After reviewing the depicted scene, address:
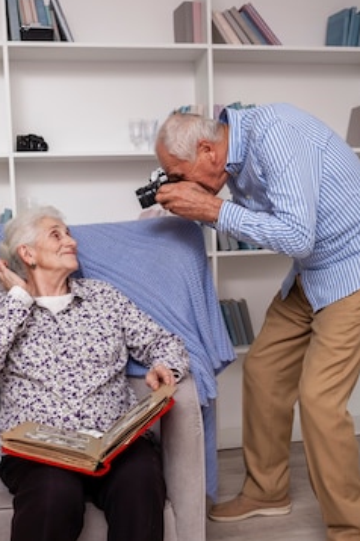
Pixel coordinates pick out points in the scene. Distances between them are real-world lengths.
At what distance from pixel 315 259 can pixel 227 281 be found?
132 cm

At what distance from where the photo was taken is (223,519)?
2258 mm

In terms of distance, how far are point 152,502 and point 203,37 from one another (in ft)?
7.01

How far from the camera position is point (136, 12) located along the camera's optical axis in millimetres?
3112

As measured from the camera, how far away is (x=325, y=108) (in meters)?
3.34

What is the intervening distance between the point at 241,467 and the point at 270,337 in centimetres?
82

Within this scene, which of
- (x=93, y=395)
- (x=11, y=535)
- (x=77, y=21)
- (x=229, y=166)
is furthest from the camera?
(x=77, y=21)

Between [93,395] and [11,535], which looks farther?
[93,395]

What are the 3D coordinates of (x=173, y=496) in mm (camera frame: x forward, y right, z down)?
(1544, -16, 526)

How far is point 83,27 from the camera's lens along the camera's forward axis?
3.05m

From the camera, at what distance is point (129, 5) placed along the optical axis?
3.10 meters

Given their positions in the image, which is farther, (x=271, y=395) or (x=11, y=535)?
(x=271, y=395)

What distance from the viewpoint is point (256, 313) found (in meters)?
3.33

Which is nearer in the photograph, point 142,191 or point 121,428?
point 121,428

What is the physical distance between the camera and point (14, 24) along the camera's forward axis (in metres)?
2.74

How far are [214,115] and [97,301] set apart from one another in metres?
1.43

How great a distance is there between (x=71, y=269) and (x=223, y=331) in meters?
0.57

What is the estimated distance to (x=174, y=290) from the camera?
6.56 ft

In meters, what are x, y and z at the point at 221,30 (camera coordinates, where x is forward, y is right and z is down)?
(2.97, 0.17, -1.02)

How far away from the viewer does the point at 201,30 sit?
9.65ft

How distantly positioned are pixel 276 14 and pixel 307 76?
32 cm

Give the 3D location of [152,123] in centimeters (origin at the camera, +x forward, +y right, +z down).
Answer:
(299, -12, -64)

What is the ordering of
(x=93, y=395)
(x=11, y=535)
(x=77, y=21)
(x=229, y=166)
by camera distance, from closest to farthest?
(x=11, y=535), (x=93, y=395), (x=229, y=166), (x=77, y=21)
